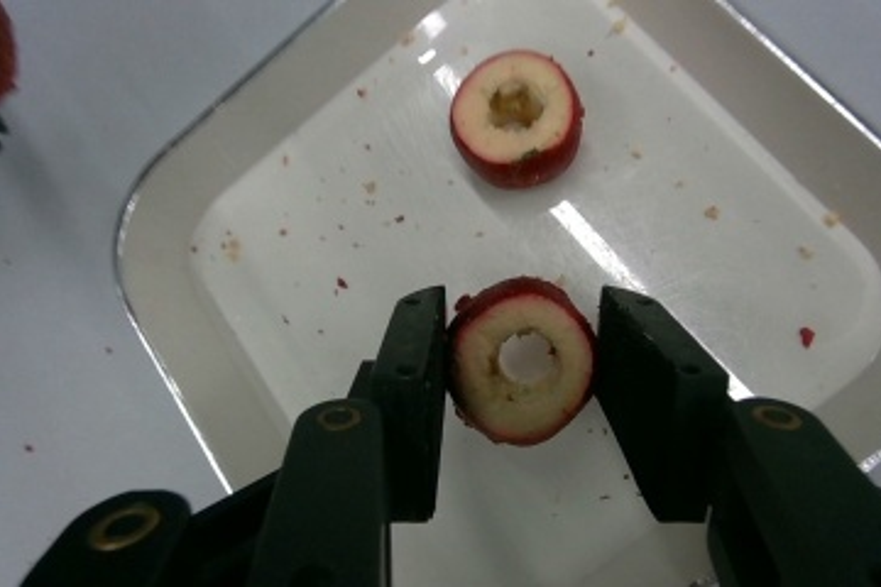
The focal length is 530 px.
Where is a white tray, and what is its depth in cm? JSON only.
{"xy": [735, 204], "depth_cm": 11.9}
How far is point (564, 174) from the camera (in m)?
0.129
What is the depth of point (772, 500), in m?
0.054
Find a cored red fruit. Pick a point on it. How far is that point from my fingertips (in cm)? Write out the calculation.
Where the fingertips would meet: at (518, 323), depth ≈ 11.2 cm
Cored red fruit: at (517, 404), depth ≈ 8.7 cm
Forward = object depth - fingertip depth = 8.7 - 11.2 = -2.5 cm
Right of the fingertips ≈ -0.2 cm
Down from the fingertips ≈ 1.2 cm
Distance = √(forward² + right² + down²) = √((-2.5)² + (-0.2)² + 1.2²) = 2.8 cm
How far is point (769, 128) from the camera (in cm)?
11.6
